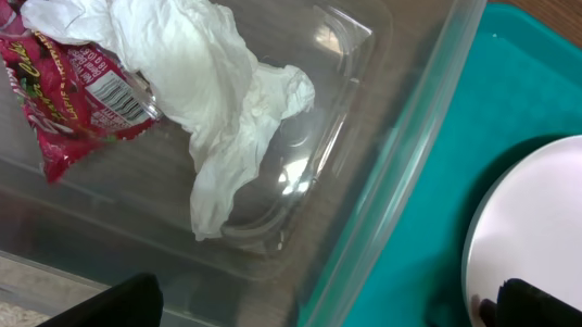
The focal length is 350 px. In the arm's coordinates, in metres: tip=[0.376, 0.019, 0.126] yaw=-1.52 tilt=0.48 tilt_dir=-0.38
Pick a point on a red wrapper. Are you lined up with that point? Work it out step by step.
Red wrapper: at (71, 102)
Where the gripper would land: (285, 215)
Error right in the image: about -0.104 m
Error up in the image: about 0.062 m
Image right, in the arm's axes = (cos(yaw), sin(yaw)) = (cos(-1.52), sin(-1.52)) = (0.051, -0.999)
Image up, in the arm's axes = (-sin(yaw), cos(yaw)) = (0.999, 0.051)
Move = error right * image right + error up * image up = -0.104 * (0.051, -0.999) + 0.062 * (0.999, 0.051) = (0.057, 0.107) m
New position = tip + move = (0.376, 0.019) + (0.057, 0.107) = (0.433, 0.126) m
Distance to move = sqrt(0.057^2 + 0.107^2) = 0.121 m
Lined up (within 0.02 m)? 0.121 >= 0.02, so no
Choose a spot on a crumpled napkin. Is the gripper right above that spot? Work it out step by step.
Crumpled napkin: at (190, 59)
Where the gripper would land: (285, 215)
Error right in the image: about -0.048 m
Error up in the image: about 0.081 m
Image right, in the arm's axes = (cos(yaw), sin(yaw)) = (cos(-1.52), sin(-1.52)) = (0.051, -0.999)
Image up, in the arm's axes = (-sin(yaw), cos(yaw)) = (0.999, 0.051)
Move = error right * image right + error up * image up = -0.048 * (0.051, -0.999) + 0.081 * (0.999, 0.051) = (0.078, 0.052) m
New position = tip + move = (0.376, 0.019) + (0.078, 0.052) = (0.454, 0.071) m
Distance to move = sqrt(0.078^2 + 0.052^2) = 0.094 m
Lined up (within 0.02 m)? 0.094 >= 0.02, so no
